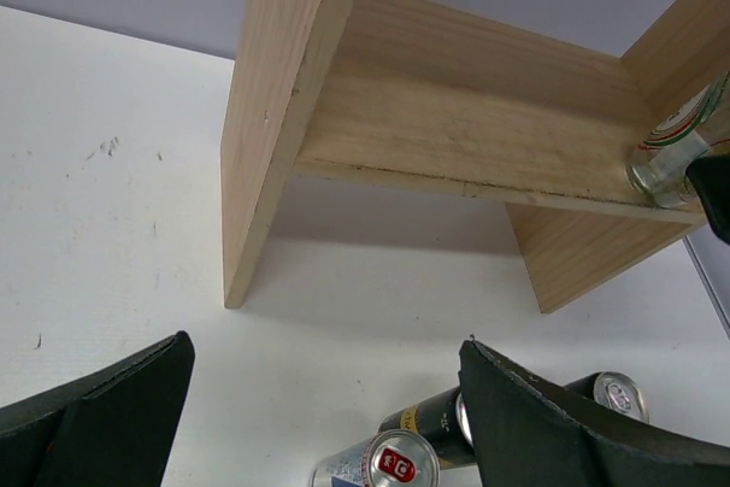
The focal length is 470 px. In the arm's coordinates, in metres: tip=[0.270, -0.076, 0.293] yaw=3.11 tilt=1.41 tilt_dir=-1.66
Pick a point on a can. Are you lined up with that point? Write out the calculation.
Can: at (386, 475)
Where the gripper would land if it went straight down: (214, 476)
Error right in the image ≈ 0.093 m
Error up in the image ≈ -0.010 m
Image right, in the arm's axes = (cos(yaw), sin(yaw)) = (cos(3.11), sin(3.11)) = (-1.000, 0.032)
Image up, in the arm's axes = (-sin(yaw), cos(yaw)) = (-0.032, -1.000)
Move = error right × image right + error up × image up = 0.093 × (-1.000, 0.032) + (-0.010) × (-0.032, -1.000) = (-0.093, 0.013) m
New position = tip + move = (0.270, -0.076) + (-0.093, 0.013) = (0.177, -0.063) m
Distance to move = √((-0.093)² + 0.013²) = 0.094 m
Lined up (within 0.02 m)? 0.094 ≥ 0.02, so no
